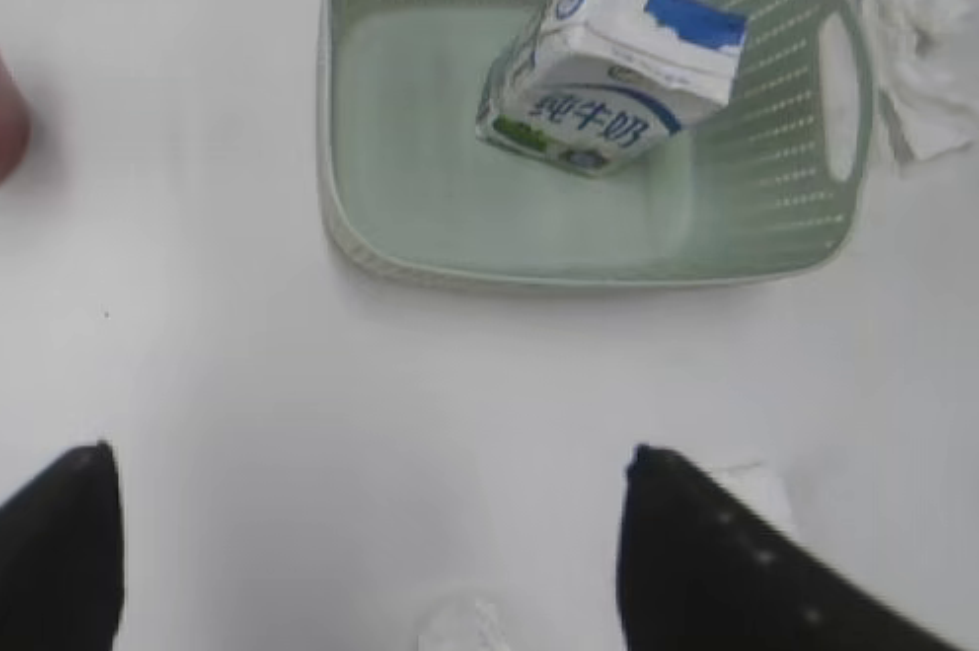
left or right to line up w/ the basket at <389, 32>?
Right.
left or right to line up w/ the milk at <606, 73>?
Right.
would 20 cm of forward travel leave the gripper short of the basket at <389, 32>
Yes.
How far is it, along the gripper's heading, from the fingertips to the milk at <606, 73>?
266 mm.
